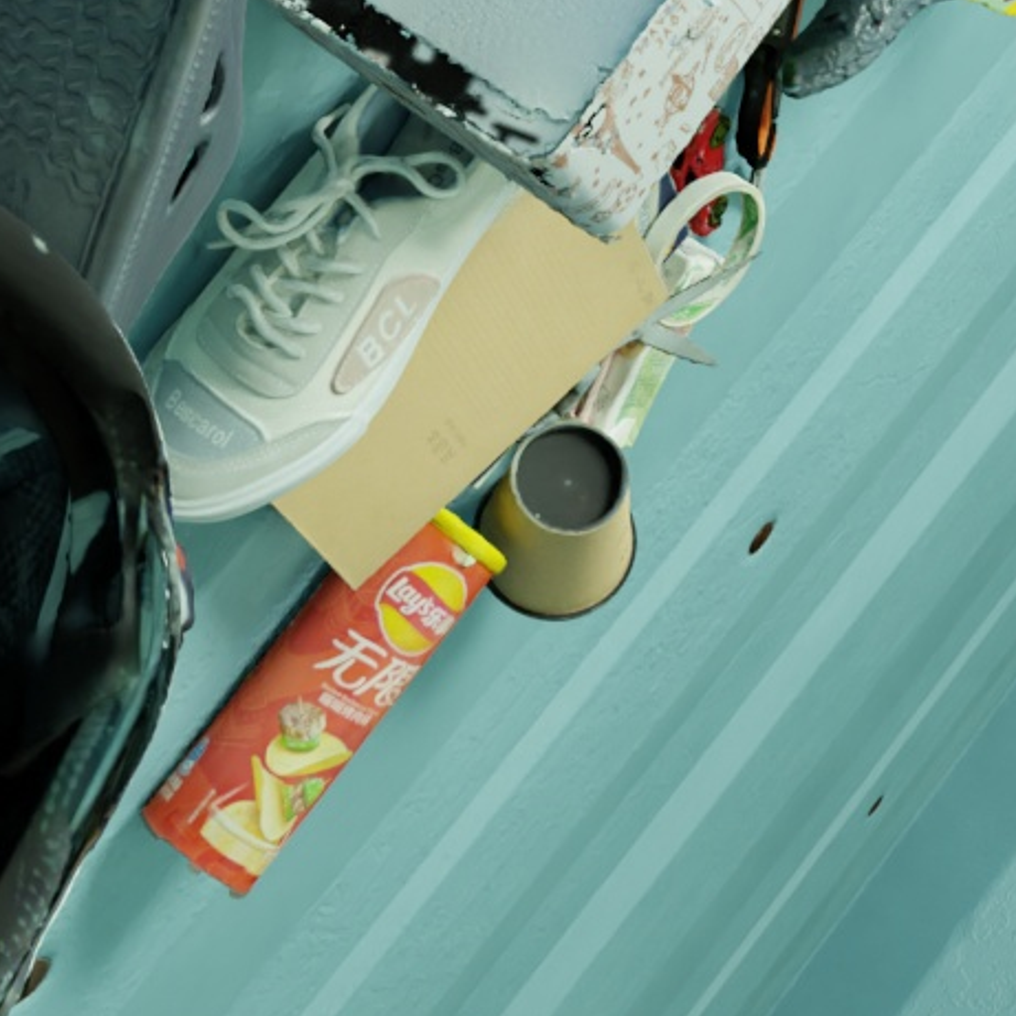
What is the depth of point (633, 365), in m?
1.085
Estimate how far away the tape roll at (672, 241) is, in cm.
104.4
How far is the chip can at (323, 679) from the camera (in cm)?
102.9
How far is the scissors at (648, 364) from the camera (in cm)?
101.4
